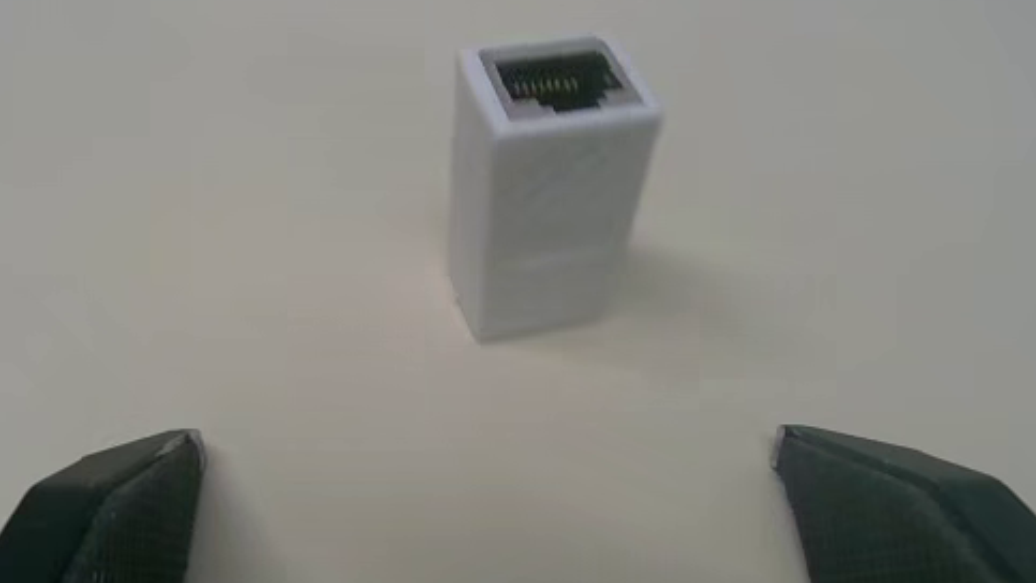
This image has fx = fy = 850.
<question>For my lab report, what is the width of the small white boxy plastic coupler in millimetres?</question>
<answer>23</answer>
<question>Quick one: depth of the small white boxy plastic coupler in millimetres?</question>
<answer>96</answer>
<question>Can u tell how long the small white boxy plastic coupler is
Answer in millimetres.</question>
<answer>37</answer>
